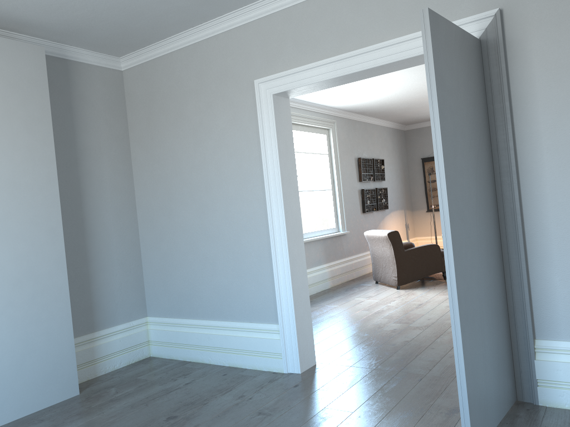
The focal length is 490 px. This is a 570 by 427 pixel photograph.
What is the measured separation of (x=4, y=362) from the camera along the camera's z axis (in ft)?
10.7

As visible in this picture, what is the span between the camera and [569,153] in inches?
102

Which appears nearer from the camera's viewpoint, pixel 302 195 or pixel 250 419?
pixel 250 419

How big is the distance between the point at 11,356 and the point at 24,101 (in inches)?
69.5

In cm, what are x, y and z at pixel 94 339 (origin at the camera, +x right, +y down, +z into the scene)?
(-157, 108, 409)

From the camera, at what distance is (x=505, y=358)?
2709mm

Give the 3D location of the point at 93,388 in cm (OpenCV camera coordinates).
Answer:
(-146, 136, 376)

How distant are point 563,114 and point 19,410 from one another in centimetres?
380

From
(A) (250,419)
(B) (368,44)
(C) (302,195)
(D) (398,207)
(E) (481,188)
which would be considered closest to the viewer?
(E) (481,188)

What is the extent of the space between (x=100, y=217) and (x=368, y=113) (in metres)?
5.56

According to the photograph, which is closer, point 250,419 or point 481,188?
point 481,188

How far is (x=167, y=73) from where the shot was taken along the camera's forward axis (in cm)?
426

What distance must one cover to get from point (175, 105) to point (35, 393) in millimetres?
2440

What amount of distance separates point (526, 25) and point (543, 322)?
1.63 meters

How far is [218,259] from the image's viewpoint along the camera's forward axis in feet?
13.3

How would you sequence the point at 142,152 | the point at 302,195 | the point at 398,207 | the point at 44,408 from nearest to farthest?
the point at 44,408, the point at 142,152, the point at 398,207, the point at 302,195

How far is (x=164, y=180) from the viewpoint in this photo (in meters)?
4.35

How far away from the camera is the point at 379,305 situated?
5723 millimetres

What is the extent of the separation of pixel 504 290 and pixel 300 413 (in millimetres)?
1379

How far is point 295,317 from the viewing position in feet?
12.0

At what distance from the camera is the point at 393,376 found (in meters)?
3.39

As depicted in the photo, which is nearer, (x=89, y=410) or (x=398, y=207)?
(x=89, y=410)

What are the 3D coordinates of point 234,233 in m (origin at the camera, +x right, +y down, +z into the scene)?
(-0.41, 0.18, 3.93)
